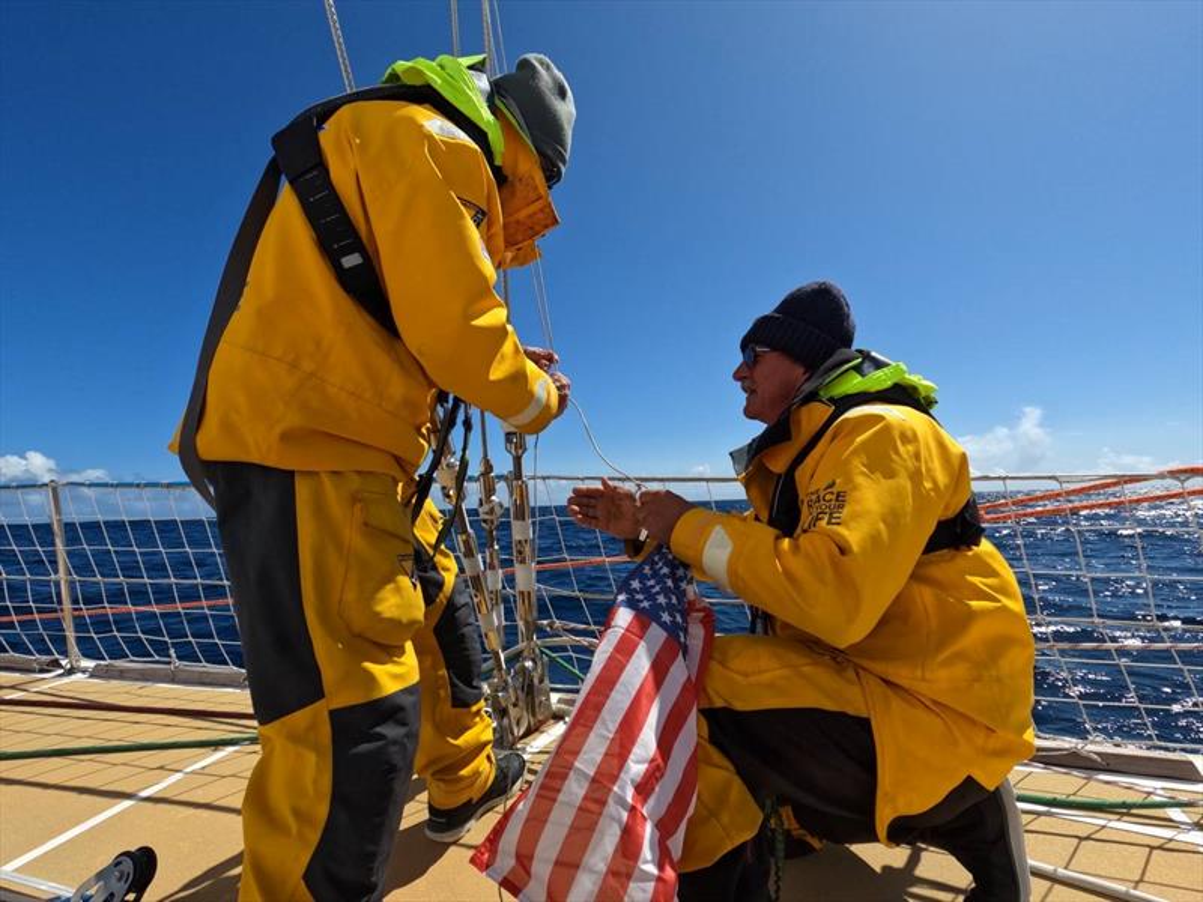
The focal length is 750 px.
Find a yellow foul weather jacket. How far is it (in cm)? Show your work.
Location: (875, 603)
Endpoints: (790, 423), (984, 783)
Size in pixels = √((984 − 790)² + (783 − 423)²) = 409 px
True size ≈ 64.8 cm
Depth = focal length × true size ÷ size in pixels = 750 × 64.8 ÷ 409 = 118.8 cm
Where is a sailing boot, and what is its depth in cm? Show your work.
Location: (477, 806)
Endpoints: (429, 838), (525, 761)
Size in pixels = √((525 − 429)² + (838 − 761)²) = 123 px
True size ≈ 29.3 cm
Depth = focal length × true size ÷ size in pixels = 750 × 29.3 ÷ 123 = 178.7 cm
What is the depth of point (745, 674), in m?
1.225
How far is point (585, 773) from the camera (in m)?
1.025
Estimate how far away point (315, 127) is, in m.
1.215
